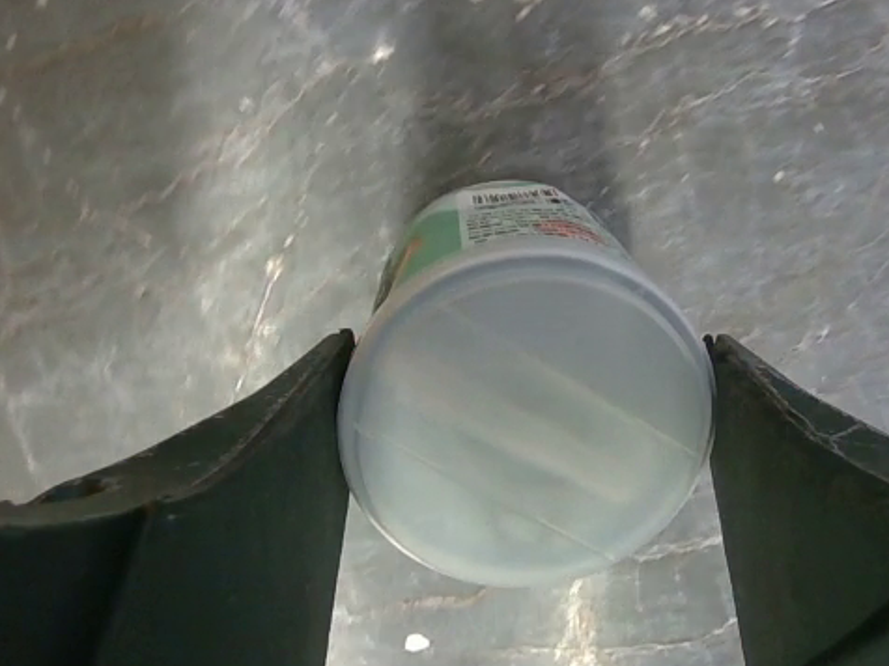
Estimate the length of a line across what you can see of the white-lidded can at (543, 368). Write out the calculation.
True span ≈ 6.5 cm
Edge pixels: (381, 530), (642, 270)
Span in the image = sqrt((642 - 381)^2 + (530 - 270)^2) = 368 px
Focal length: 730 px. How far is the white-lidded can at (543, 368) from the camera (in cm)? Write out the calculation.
Depth = focal length * true span / span in the image = 730 * 6.5 / 368 = 12.9 cm
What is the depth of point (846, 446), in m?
0.090
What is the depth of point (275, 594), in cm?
9.6
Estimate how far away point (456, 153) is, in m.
0.180
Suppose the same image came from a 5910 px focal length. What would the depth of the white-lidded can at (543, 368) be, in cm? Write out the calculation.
Depth = focal length * true span / span in the image = 5910 * 6.5 / 368 = 104.4 cm
